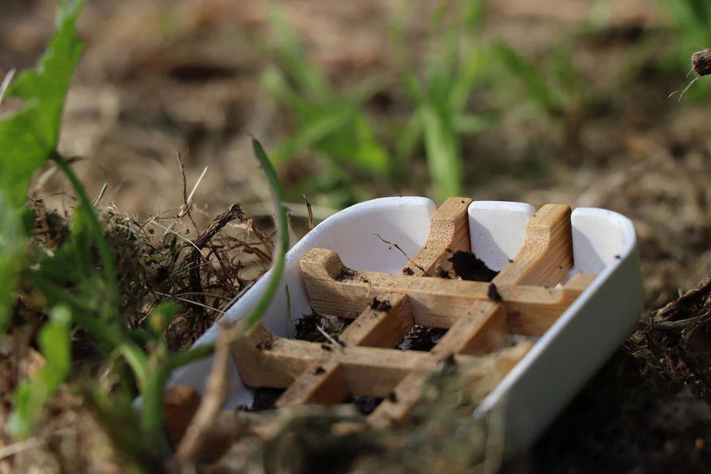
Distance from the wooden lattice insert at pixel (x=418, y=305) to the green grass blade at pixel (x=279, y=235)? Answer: Roughly 4.9 cm
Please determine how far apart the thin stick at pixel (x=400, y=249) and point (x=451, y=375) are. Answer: Roughly 7.6 cm
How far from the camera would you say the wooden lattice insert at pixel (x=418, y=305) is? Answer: Roughly 32.6 cm
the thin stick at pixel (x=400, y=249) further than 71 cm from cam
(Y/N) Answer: N
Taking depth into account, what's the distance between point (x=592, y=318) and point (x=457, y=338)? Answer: Roughly 3.1 cm
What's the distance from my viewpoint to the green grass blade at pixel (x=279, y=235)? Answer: Roughly 29.4 cm
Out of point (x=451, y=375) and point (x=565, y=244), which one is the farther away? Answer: Point (x=565, y=244)
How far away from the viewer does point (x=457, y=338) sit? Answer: Roughly 30.3 cm
